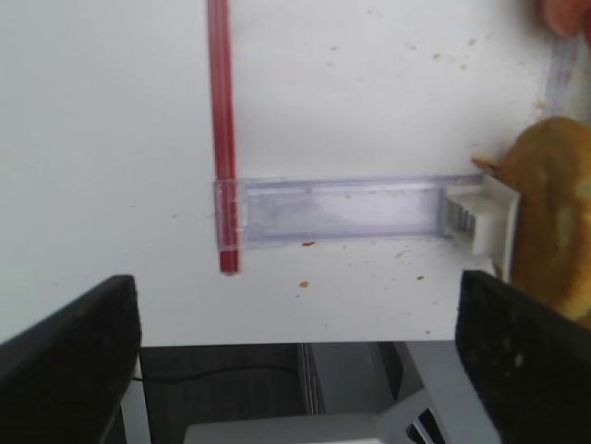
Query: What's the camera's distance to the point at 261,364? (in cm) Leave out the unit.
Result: 112.9
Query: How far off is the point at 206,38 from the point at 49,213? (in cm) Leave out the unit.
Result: 12.7
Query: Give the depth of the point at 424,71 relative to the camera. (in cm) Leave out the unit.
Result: 22.6
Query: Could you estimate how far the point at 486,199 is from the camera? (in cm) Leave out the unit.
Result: 21.9
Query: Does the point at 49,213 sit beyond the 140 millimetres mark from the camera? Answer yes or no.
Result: yes
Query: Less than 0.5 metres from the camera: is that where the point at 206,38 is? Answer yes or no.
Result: yes
